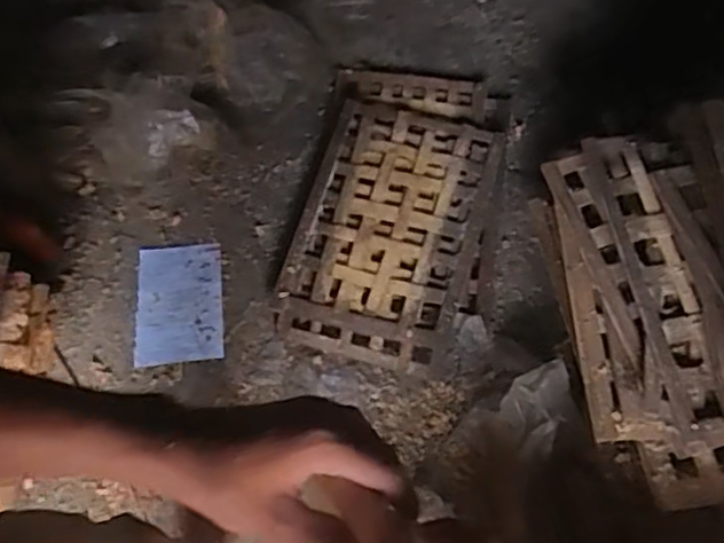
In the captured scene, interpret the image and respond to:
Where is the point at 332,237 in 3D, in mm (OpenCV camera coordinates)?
(-60, -69, 1447)

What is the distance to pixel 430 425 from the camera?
1341mm

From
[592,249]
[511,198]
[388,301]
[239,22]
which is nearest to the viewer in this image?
[592,249]

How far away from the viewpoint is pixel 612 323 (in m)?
1.167

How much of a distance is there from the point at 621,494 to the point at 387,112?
91.4 centimetres

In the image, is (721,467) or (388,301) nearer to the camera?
(721,467)

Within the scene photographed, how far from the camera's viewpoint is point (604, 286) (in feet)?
3.942

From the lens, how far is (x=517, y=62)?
1.738m

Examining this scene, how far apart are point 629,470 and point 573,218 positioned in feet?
1.460

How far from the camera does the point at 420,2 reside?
181.1 cm

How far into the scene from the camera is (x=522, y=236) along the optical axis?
1519 millimetres

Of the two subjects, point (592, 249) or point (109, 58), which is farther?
point (109, 58)

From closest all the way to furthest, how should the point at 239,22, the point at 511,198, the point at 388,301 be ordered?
the point at 388,301
the point at 511,198
the point at 239,22

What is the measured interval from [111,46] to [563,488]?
1399mm

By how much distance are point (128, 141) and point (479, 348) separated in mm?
851

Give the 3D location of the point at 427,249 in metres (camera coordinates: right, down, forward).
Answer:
(0.135, -0.046, 1.447)

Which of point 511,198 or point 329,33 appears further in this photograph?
point 329,33

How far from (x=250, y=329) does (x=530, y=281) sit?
0.589 metres

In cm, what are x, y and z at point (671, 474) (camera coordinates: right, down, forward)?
(47.8, 31.4, 109.1)

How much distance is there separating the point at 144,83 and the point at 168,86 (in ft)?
0.174

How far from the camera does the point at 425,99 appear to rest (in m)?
1.618

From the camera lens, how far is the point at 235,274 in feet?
4.800

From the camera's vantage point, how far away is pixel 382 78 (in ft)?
5.475
